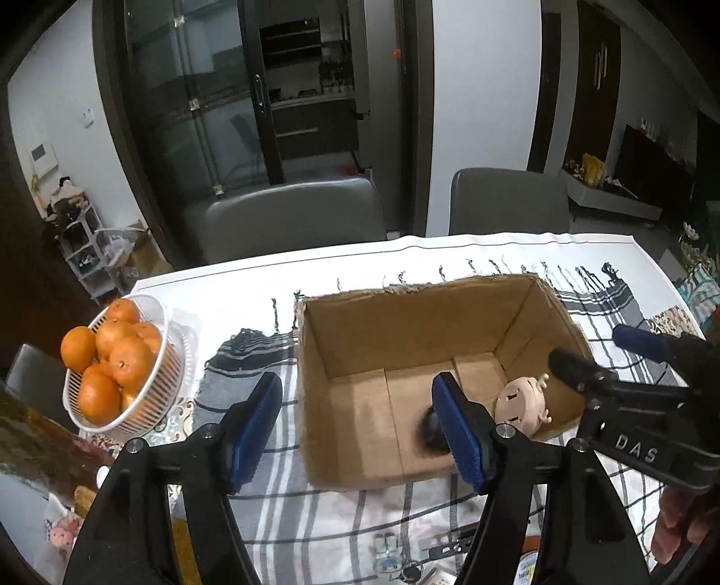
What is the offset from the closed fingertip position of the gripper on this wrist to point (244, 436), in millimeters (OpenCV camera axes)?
(-37, 9, -50)

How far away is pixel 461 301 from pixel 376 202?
32.0cm

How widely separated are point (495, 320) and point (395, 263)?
23.6 centimetres

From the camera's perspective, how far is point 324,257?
50.3 cm

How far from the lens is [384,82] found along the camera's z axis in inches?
40.87

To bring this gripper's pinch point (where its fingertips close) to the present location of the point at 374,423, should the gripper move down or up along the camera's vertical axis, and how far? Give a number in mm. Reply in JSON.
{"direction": "down", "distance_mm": 96}

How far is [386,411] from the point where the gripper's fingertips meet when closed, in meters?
0.19

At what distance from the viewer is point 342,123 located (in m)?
2.53

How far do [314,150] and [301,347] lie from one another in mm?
3135

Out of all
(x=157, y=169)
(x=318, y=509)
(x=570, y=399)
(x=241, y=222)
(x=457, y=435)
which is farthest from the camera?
(x=157, y=169)

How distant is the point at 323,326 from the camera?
25.1 cm

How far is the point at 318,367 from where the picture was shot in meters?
0.25

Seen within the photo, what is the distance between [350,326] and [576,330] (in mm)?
209

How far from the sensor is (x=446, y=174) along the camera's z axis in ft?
4.03

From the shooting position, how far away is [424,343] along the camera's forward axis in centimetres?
29.4

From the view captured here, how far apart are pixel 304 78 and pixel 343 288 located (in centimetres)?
327.4

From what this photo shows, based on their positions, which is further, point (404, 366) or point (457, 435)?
point (404, 366)

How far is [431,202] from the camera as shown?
134.5cm

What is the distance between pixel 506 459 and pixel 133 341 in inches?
14.81

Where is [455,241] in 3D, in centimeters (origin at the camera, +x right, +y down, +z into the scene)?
(19.5, -12.7, 51.4)

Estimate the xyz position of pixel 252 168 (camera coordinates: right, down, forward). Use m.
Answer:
(-0.533, -0.699, 1.217)

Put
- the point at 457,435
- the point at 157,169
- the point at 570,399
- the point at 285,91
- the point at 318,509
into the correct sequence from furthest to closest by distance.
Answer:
the point at 285,91, the point at 157,169, the point at 318,509, the point at 570,399, the point at 457,435

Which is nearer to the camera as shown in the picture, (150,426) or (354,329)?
(354,329)

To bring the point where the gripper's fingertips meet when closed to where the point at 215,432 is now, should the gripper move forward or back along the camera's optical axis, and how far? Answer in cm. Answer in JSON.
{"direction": "back", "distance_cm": 5.4}

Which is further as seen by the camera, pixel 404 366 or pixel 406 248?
pixel 406 248

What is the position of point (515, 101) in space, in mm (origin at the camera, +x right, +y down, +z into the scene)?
(774, -1000, 901)

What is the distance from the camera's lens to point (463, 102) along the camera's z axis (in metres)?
0.94
